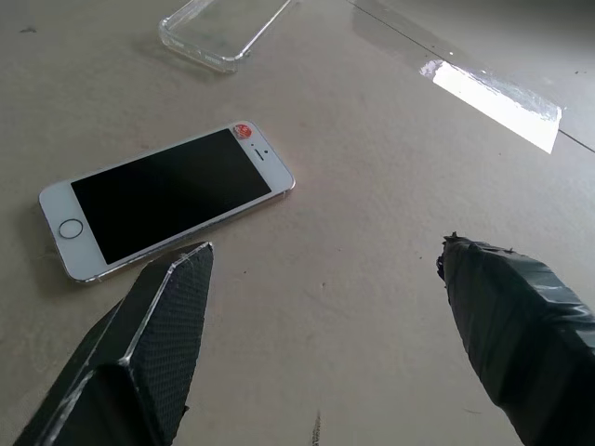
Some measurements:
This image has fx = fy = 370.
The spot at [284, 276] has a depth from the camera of 17.6 centimetres.
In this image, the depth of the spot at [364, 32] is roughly 30.1 centimetres.
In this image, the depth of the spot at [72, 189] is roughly 18.1 centimetres.
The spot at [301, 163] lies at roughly 21.4 centimetres from the camera.
